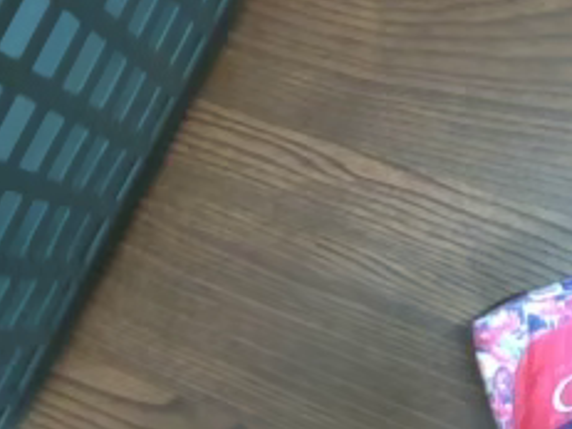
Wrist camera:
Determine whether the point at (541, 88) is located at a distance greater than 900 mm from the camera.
no
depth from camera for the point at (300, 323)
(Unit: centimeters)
About 44.6 cm.
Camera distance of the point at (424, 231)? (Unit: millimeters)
Maybe 435 mm.
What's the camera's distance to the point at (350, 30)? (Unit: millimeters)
Looks like 466 mm.
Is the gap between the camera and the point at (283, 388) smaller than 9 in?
no
